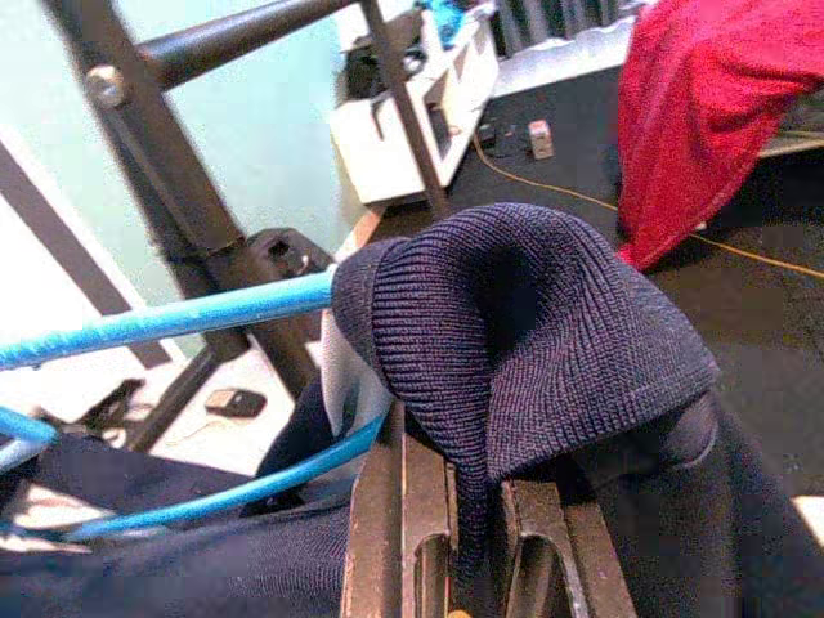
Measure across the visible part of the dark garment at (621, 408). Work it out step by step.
Real span ≈ 3.9 cm
Endpoints: (459, 481), (715, 366)
Apparent span = √((715 − 459)² + (481 − 366)²) = 281 px
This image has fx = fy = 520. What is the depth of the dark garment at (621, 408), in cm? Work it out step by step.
Depth = focal length × real span / apparent span = 520 × 3.9 / 281 = 7.2 cm
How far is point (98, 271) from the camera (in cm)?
101.0
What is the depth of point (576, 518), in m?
0.067
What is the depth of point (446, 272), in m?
0.075
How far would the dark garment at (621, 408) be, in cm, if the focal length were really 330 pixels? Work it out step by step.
Depth = focal length × real span / apparent span = 330 × 3.9 / 281 = 4.6 cm
